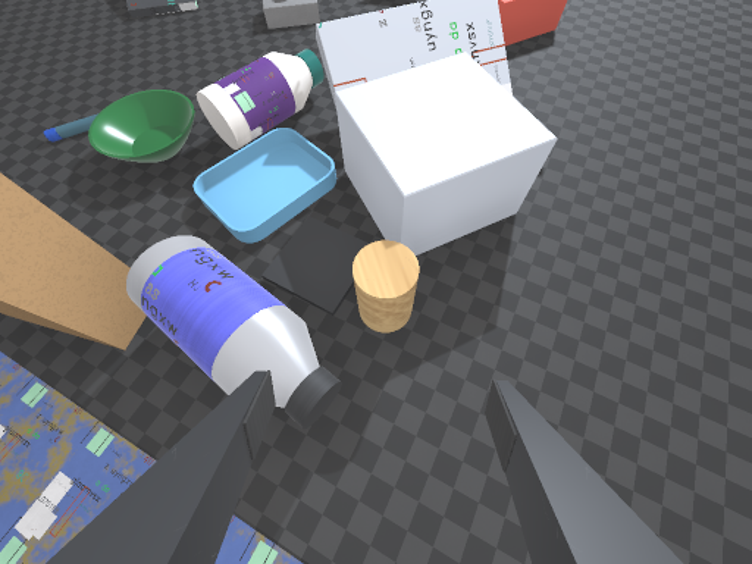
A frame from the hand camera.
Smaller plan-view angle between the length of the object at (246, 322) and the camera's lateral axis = 38°
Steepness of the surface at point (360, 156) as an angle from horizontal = 90°
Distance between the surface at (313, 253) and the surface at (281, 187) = 8 cm
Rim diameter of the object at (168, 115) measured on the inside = 8 cm
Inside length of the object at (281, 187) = 10 cm
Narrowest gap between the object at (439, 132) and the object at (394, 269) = 2 cm
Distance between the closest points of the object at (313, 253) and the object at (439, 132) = 1 cm
